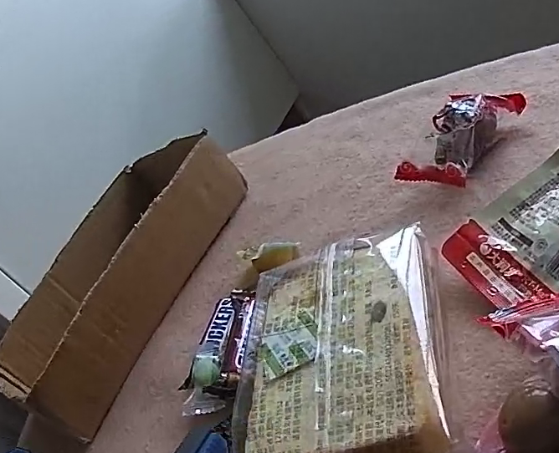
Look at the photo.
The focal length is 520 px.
Please verify whether the lens is less than 20 inches from the surface at (356,387).
Yes
Please verify whether the lens is less than 7 inches from the box at (125,291).
No
Please verify whether the lens is less than 20 inches from the wafer pack at (343,348).
Yes
Please verify whether the lens is less than 20 inches from the surface at (516,43).
No
Please verify whether the lens is less than 20 inches from the surface at (394,33).
No
Please verify whether the lens is less than 79 inches from the surface at (325,89).
Yes
